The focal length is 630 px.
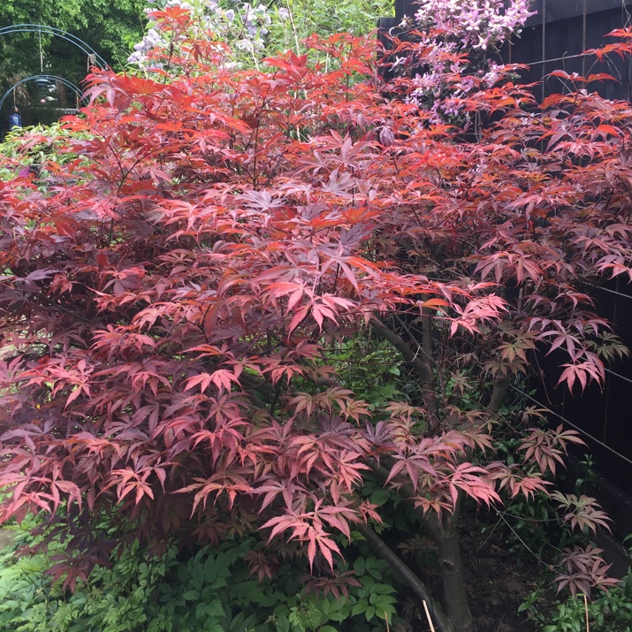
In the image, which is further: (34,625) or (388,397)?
(388,397)

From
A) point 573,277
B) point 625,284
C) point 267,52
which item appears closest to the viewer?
point 573,277

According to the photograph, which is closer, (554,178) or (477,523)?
(554,178)

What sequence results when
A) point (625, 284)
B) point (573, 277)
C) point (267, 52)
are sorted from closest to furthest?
point (573, 277), point (625, 284), point (267, 52)

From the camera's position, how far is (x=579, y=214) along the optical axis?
85.5 inches

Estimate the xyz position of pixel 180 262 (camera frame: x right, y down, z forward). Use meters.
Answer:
(-0.43, -0.17, 2.05)

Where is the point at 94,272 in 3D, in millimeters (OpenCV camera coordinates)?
(-729, -142, 2099)

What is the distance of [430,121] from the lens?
3.38 m

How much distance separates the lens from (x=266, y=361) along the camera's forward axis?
1.64 m

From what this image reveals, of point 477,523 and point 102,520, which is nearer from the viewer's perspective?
point 102,520

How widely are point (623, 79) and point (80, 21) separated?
18891 millimetres

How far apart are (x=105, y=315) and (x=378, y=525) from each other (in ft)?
4.24

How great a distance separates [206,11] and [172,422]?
4052 millimetres

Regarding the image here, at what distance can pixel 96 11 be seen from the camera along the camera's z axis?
1841cm

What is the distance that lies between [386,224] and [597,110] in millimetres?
841

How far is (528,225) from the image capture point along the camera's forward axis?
7.20ft

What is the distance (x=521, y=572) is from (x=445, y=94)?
8.57ft

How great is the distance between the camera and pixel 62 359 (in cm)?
181

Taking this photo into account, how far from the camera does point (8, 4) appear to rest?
1658cm

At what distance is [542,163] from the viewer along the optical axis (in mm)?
2774

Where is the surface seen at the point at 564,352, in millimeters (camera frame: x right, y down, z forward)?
(1135, 166, 2876)

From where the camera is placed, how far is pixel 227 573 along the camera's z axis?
7.50 feet

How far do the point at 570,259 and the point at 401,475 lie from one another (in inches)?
36.9
